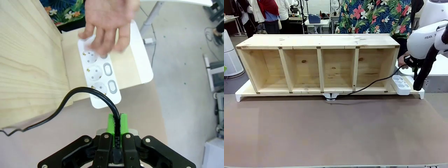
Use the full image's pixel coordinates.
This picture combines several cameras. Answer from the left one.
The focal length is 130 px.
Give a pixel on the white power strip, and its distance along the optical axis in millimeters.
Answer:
(99,74), 290 millimeters

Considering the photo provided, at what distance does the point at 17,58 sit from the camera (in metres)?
0.10

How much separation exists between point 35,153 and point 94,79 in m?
0.35

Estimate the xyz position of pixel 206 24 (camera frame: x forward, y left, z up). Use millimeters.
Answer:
(1482, -1526, 1006)

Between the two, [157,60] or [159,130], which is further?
[157,60]

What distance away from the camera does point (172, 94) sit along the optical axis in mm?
1336

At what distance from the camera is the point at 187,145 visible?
131.0cm

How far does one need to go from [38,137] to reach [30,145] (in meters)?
0.05

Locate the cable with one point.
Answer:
(78,91)

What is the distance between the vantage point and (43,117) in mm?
360

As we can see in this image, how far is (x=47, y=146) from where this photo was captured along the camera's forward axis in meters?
0.35

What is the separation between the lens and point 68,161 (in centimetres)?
8.2

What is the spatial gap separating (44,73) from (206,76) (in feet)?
6.08

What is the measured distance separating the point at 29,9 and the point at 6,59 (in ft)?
0.34

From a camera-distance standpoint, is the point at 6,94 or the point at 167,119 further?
the point at 167,119

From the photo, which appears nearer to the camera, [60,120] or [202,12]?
[60,120]

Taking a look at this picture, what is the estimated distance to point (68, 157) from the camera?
8.2 cm

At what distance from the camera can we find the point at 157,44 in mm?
1368

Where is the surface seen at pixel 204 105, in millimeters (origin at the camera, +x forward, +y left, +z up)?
(1362, -1220, -248)
